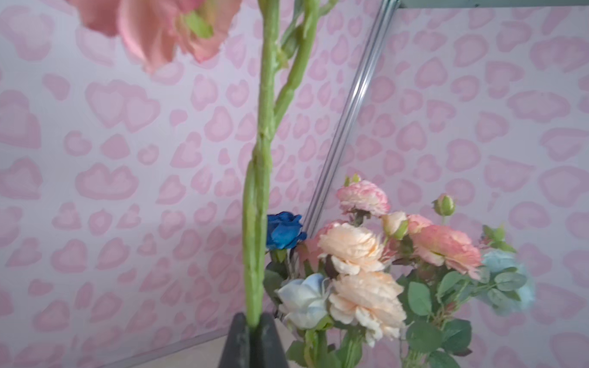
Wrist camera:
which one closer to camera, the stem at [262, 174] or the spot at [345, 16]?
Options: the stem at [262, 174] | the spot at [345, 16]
the stem at [262, 174]
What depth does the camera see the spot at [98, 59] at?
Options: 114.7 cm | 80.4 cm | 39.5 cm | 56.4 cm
39.5 cm
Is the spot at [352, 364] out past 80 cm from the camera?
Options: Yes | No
No
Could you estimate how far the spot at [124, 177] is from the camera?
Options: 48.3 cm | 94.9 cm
48.3 cm
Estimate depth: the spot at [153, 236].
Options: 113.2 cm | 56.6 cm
56.6 cm
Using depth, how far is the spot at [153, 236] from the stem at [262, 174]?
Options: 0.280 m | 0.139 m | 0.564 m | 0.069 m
0.564 m
